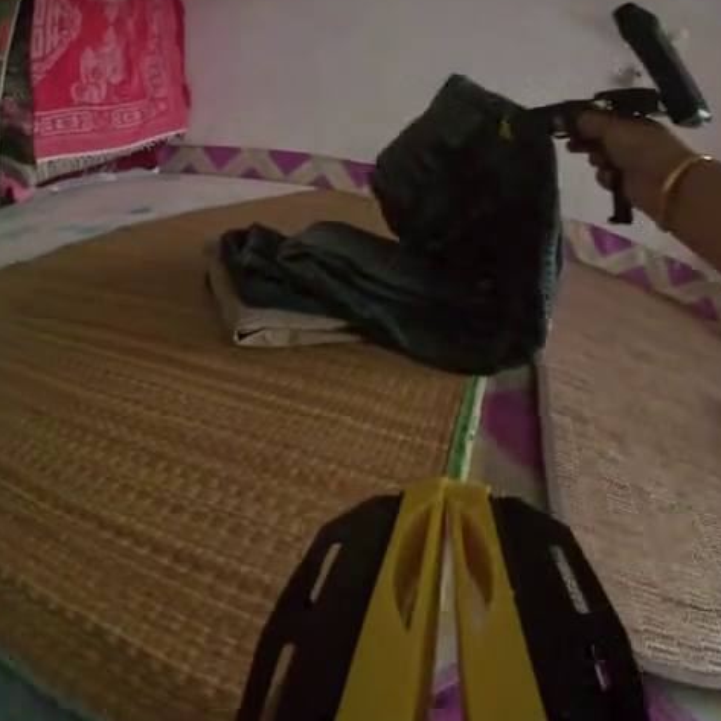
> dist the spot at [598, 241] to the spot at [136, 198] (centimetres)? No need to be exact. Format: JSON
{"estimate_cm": 184}
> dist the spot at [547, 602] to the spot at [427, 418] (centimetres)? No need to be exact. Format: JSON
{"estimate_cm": 36}
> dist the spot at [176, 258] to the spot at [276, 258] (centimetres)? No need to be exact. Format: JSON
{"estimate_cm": 37}
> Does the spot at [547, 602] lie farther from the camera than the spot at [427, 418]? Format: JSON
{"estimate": false}
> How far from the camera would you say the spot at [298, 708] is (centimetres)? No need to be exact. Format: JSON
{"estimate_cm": 6}
